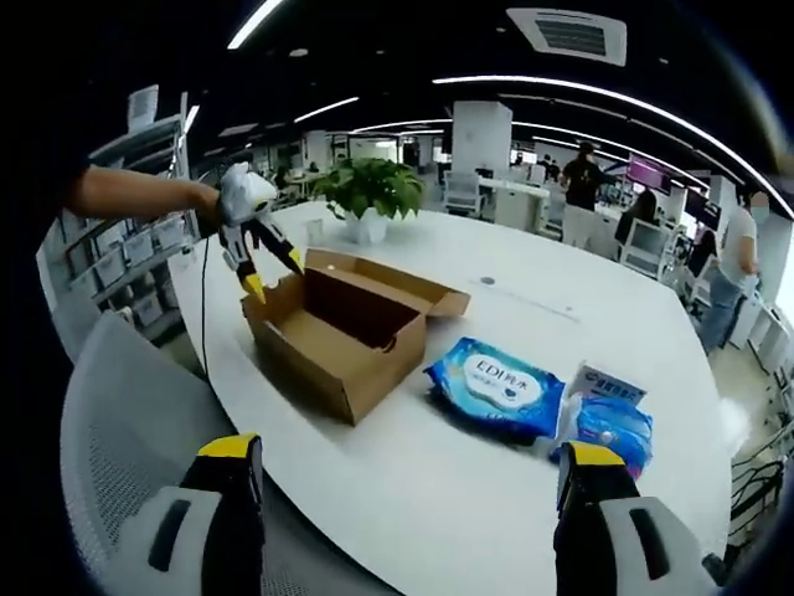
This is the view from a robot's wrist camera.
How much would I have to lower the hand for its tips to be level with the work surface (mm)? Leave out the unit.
169
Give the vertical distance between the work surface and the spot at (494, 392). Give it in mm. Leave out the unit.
38
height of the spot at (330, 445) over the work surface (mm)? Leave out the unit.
0
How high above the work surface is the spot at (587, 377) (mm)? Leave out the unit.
47
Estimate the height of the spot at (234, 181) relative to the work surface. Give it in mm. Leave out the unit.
289
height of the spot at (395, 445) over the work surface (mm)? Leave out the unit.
0
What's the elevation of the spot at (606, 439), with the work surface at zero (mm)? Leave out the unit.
58
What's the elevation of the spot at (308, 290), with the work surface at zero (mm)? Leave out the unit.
43
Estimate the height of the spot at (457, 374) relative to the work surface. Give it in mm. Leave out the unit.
36
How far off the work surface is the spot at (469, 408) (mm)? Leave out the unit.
31
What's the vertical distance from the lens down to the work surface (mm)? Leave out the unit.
288
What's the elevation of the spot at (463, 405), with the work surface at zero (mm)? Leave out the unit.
32
